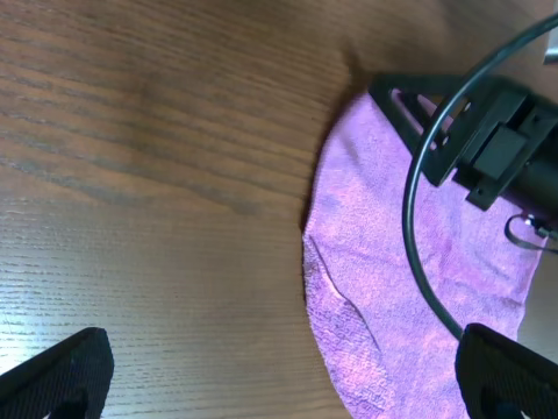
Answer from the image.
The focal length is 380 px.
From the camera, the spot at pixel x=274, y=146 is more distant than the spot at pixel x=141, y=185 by 3.7 cm.
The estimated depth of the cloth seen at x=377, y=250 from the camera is 32.5 cm.
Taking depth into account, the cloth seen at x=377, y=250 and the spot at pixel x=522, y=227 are 19.5 cm apart.
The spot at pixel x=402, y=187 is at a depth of 32.7 cm.
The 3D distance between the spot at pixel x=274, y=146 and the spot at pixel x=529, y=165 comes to 16.0 cm.
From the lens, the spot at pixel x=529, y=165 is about 21.1 cm away.
